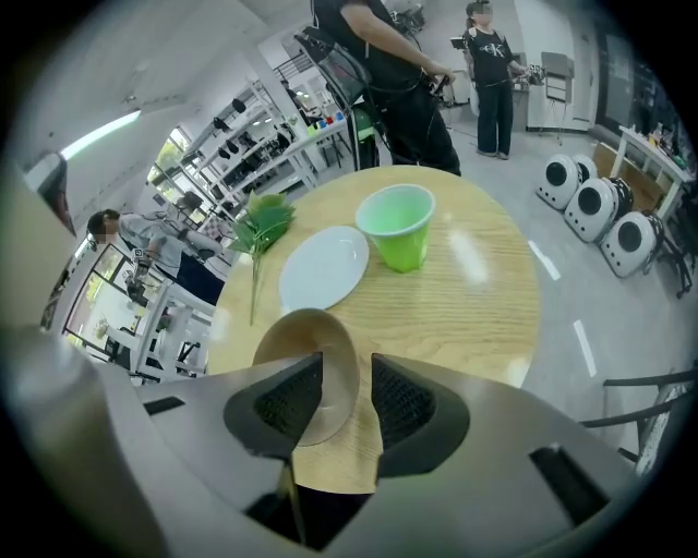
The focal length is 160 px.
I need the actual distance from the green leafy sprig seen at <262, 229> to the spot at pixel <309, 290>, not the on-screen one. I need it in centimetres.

Around 20.6 cm, point to point.

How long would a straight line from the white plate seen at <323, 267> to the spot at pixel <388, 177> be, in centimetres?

It's about 24.9 cm.

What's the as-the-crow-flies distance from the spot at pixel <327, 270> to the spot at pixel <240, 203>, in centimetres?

Estimated: 419.4 cm.

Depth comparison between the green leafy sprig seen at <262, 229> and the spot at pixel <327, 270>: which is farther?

I'd go with the green leafy sprig seen at <262, 229>.

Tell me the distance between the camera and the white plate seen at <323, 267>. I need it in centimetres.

24.1 cm or so.

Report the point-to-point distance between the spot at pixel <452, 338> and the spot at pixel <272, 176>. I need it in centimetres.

Just about 432.4 cm.

